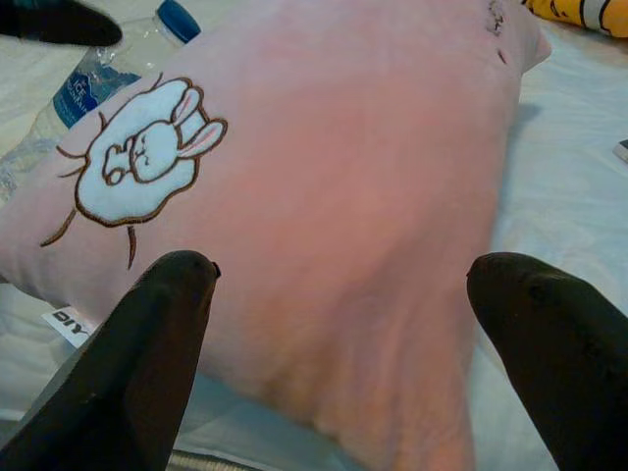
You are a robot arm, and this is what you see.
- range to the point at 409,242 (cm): 15.5
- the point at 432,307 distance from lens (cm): 15.7
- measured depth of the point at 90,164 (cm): 18.8
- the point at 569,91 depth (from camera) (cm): 42.3
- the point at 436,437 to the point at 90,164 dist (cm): 19.0
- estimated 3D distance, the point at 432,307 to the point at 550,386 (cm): 8.3
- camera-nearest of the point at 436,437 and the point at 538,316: point at 538,316
